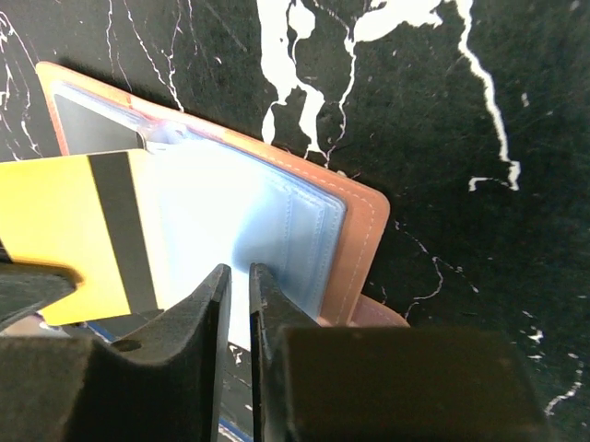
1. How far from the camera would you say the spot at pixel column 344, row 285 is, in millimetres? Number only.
130
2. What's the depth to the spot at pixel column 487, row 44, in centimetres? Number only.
8.3
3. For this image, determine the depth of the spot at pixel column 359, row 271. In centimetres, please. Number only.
12.4
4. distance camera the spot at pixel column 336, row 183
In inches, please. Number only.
4.5
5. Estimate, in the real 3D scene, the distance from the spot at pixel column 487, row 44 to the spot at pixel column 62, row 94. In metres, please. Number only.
0.153
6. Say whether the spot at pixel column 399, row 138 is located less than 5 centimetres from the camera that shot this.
no
